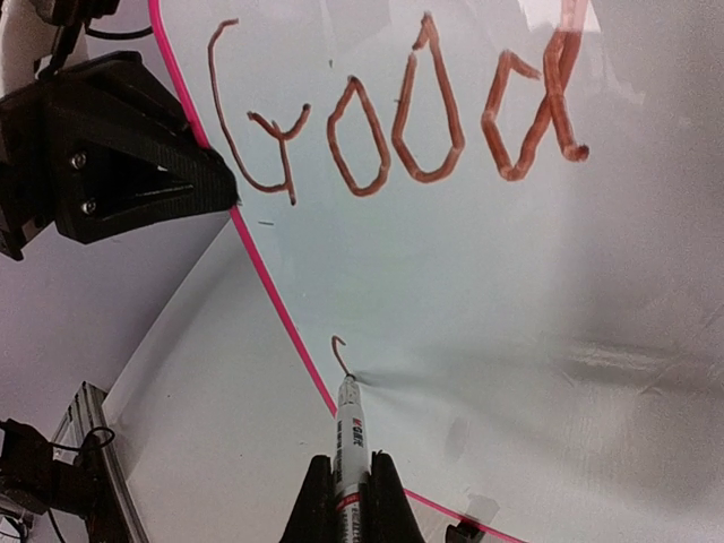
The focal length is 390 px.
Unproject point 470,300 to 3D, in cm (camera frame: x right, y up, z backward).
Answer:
(3.0, -0.7, -9.6)

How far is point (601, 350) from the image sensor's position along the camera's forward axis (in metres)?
0.08

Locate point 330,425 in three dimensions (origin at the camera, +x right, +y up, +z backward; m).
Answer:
(-0.018, -0.119, -0.286)

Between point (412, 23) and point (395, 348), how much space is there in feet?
0.33

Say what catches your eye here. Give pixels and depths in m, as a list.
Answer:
- small hooked stroke [336, 353]: 0.158 m
- marker [347, 436]: 0.101 m

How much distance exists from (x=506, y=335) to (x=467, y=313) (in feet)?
0.04

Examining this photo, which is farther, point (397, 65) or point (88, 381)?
point (88, 381)

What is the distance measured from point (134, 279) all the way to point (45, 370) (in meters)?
0.21

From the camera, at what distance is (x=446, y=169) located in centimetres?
7.7

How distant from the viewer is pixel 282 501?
266 mm

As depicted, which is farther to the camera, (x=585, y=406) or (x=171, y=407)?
(x=171, y=407)

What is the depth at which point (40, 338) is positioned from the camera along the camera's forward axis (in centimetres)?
44.1

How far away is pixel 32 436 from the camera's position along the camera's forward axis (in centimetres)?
30.5

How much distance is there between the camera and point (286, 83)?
90 millimetres

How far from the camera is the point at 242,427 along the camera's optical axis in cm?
33.2

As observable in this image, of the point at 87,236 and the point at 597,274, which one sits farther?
the point at 87,236

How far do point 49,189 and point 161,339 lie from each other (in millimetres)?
419

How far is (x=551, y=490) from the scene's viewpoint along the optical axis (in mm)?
124
